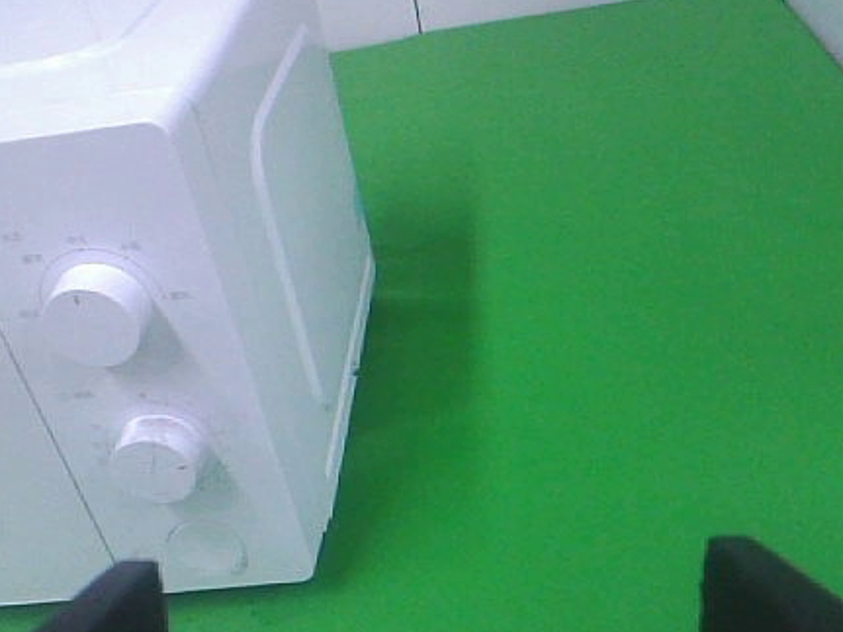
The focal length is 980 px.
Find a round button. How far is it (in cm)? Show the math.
Pixel: (94, 317)
Edges: (51, 291), (142, 336)
Size in the image = √((142 - 51)² + (336 - 291)²) = 102 px
Physical size ≈ 3.5 cm
Depth = focal length × physical size / size in the image = 980 × 3.5 / 102 = 33.6 cm
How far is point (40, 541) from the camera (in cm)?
45.2
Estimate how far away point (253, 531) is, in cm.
44.6
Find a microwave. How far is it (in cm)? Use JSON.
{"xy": [81, 249], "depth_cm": 35.4}
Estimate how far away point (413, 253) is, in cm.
68.0
